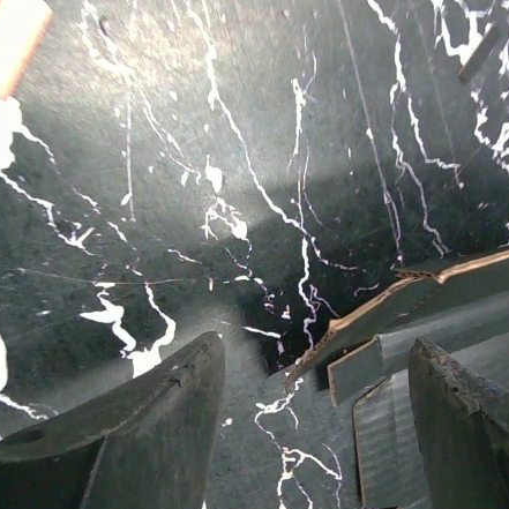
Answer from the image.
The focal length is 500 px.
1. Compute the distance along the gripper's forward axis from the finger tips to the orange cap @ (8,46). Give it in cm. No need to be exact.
Something like 6 centimeters.
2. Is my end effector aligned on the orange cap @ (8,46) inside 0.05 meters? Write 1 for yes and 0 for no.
0
